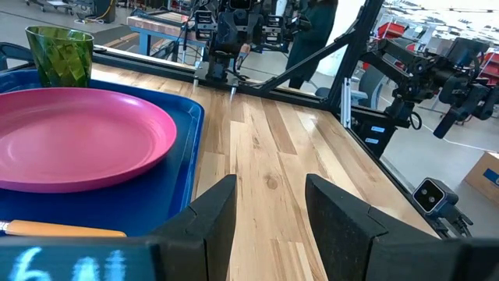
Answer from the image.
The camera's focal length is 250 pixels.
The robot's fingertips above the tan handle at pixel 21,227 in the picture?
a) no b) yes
b

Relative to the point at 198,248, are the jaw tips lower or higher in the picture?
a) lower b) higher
b

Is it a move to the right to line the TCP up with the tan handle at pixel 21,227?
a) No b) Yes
a

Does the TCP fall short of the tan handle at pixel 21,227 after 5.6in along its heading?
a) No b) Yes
a

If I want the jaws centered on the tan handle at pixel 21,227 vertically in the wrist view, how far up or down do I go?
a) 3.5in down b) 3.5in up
a

